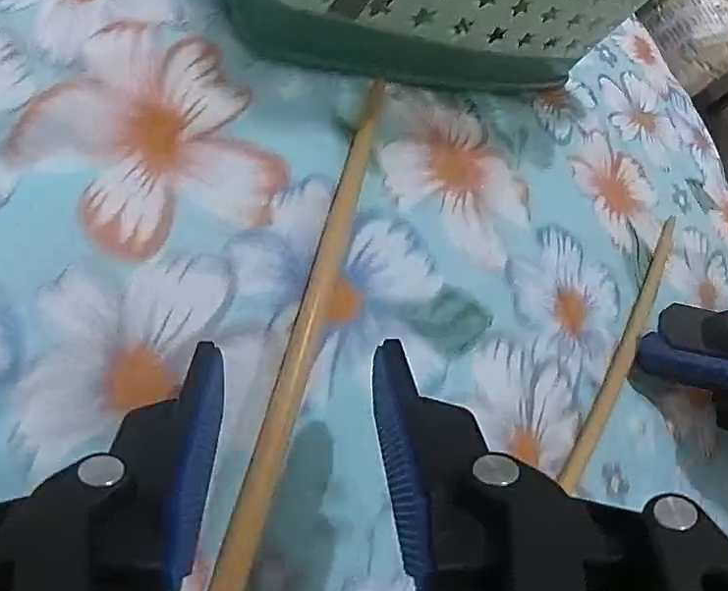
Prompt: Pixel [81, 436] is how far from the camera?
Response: 0.120 metres

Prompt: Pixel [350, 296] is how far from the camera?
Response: 0.168 metres

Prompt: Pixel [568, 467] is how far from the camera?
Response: 0.187 metres

